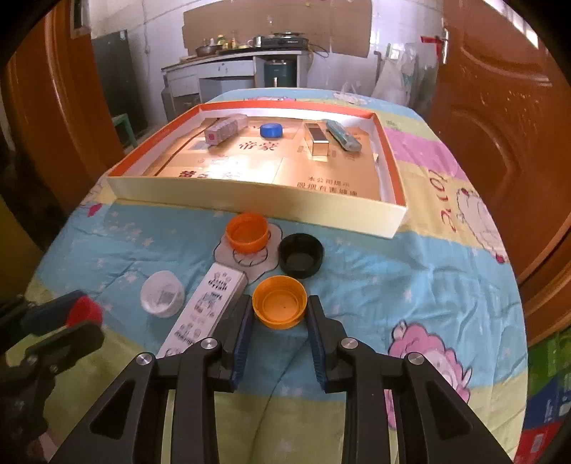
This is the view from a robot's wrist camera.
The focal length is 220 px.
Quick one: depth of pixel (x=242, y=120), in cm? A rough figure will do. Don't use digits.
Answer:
Twenty-eight centimetres.
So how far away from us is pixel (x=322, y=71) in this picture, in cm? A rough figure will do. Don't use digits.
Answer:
One hundred forty-five centimetres.
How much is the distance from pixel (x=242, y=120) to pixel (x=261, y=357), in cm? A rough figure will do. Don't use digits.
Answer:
Thirty centimetres.
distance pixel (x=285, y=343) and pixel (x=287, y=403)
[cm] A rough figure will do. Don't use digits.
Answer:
Three centimetres.
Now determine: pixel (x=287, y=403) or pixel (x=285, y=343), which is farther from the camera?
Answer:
Pixel (x=285, y=343).
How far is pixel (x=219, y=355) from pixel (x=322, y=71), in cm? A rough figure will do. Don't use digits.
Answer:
Two hundred nine centimetres.
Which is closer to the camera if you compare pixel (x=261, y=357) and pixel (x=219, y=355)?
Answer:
Pixel (x=219, y=355).
